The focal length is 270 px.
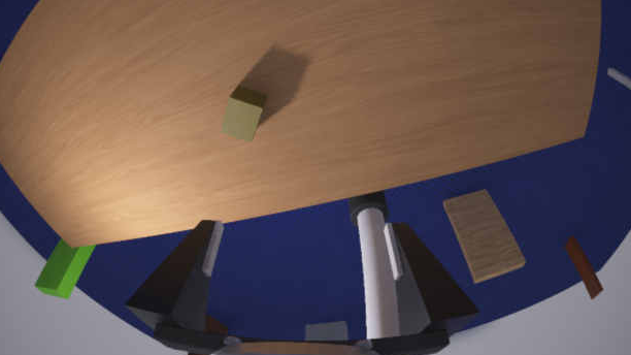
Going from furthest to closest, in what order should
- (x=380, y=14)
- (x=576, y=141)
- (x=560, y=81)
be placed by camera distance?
(x=576, y=141) > (x=560, y=81) > (x=380, y=14)

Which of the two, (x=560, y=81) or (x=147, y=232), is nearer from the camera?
(x=560, y=81)

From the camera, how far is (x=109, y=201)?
0.611 meters

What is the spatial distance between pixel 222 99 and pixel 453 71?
40.8cm

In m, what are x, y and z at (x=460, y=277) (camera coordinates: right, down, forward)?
(1.391, 0.952, 2.213)

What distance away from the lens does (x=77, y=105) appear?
42.4cm

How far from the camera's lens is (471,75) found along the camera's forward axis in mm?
405

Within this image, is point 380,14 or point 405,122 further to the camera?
point 405,122

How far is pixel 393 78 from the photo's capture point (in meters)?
0.419

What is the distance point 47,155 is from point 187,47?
1.945 ft

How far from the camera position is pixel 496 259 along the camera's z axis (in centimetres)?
114.0

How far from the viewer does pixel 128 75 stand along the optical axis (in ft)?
1.307

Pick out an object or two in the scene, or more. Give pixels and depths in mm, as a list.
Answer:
- block [243, 114]: 402 mm

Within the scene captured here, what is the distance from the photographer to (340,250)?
1.864 m

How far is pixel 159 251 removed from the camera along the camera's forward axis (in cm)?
195.8

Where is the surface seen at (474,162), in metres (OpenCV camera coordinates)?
(0.352, -0.033, 0.525)

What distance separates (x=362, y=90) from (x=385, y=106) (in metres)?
0.052

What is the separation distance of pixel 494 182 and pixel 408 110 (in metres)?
1.416
